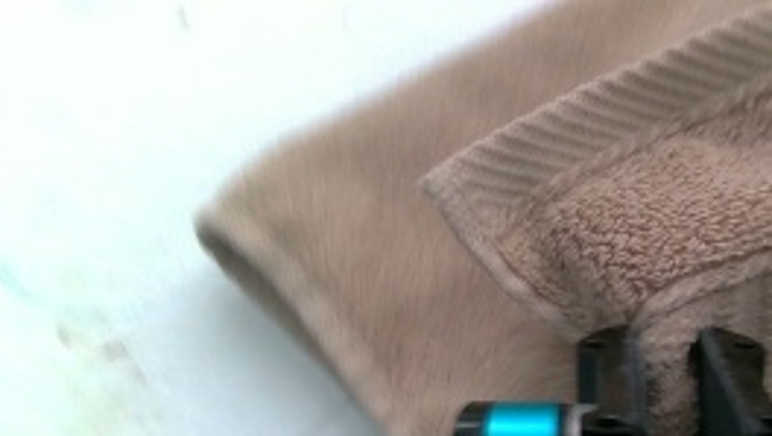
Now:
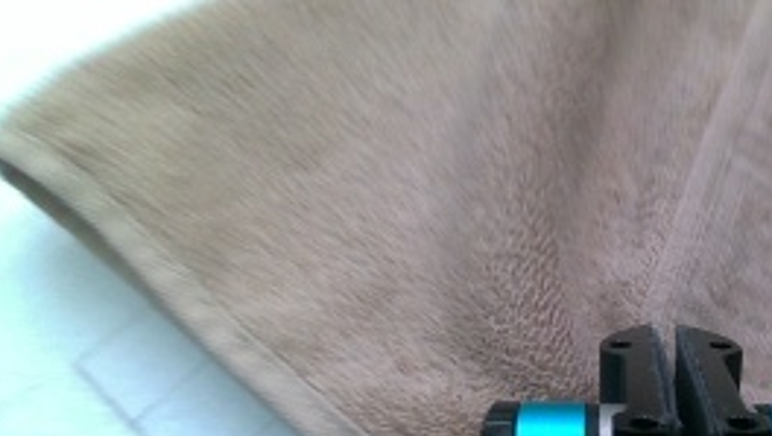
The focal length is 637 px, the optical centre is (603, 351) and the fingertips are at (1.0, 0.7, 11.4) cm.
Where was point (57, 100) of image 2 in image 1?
[264, 178]
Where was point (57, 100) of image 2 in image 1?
[264, 178]
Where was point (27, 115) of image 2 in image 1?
[239, 193]
